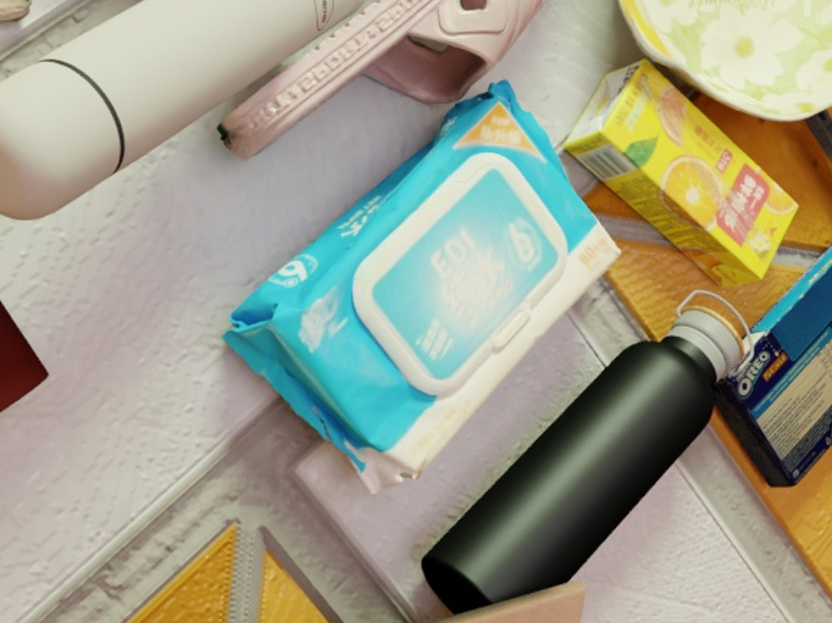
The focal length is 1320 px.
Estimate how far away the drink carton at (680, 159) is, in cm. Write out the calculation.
Edges: (593, 92), (776, 251)
True size across the view ≈ 13.8 cm
Apparent size = √((776 − 593)² + (251 − 92)²) = 242 px
Distance = focal length × true size ÷ apparent size = 1320 × 13.8 ÷ 242 = 75.3 cm
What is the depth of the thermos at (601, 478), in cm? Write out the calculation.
Edges: (729, 326), (453, 614)
True size across the view ≈ 21.1 cm
Apparent size = √((729 − 453)² + (614 − 326)²) = 399 px
Distance = focal length × true size ÷ apparent size = 1320 × 21.1 ÷ 399 = 69.8 cm
